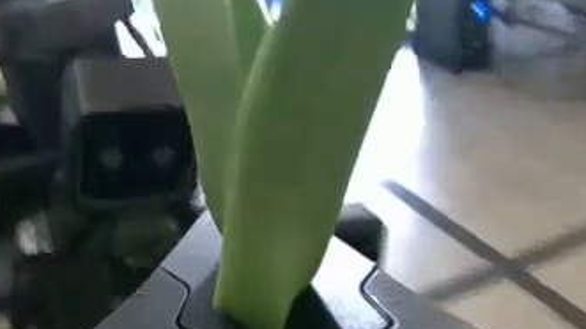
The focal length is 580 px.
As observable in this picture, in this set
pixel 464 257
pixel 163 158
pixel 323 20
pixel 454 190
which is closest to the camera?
pixel 323 20

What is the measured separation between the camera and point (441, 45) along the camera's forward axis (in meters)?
3.559

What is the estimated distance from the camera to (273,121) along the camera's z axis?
7.0cm

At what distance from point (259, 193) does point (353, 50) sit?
2.1 cm

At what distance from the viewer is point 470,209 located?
2373 mm

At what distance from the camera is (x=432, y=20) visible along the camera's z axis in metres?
3.553

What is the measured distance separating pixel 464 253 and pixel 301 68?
2.181 m

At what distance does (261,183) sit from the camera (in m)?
0.072

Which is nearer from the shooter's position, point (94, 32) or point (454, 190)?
point (94, 32)

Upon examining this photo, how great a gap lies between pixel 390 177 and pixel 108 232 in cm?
246.3

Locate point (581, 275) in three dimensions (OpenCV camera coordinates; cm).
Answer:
(90.6, 34.8, 201.5)

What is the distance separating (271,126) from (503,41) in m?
3.855

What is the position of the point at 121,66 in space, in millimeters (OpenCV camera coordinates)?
(-61, -35, 196)

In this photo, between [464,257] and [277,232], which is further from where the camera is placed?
[464,257]

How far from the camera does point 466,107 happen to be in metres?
3.155

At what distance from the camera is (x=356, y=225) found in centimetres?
22.3

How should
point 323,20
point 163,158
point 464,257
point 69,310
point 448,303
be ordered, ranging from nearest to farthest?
point 323,20 → point 69,310 → point 163,158 → point 448,303 → point 464,257

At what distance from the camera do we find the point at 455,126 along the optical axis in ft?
9.739

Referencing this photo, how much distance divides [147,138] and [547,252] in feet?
7.044

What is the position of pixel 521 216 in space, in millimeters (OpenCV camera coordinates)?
(833, 189, 2304)

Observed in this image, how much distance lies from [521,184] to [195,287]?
2589mm

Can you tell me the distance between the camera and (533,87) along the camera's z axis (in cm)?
325.9

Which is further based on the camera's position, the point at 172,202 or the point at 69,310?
the point at 172,202
